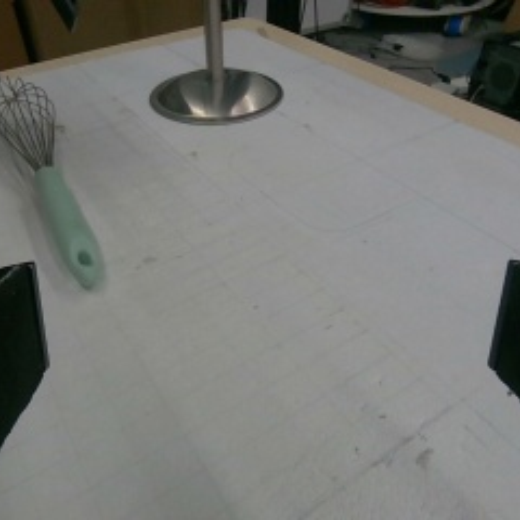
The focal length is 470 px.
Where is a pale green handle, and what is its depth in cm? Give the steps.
Location: (72, 232)
Edges: (53, 234), (84, 219)
Size in pixels = sqrt((84 - 53)^2 + (234 - 219)^2) = 34 px
True size: about 2.3 cm
Distance from the camera = focal length * true size / size in pixels = 470 * 2.3 / 34 = 31.8 cm
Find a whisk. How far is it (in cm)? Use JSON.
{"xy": [22, 115], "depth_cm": 50.7}
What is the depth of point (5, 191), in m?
0.40
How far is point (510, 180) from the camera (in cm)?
37.3
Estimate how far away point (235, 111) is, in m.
0.48
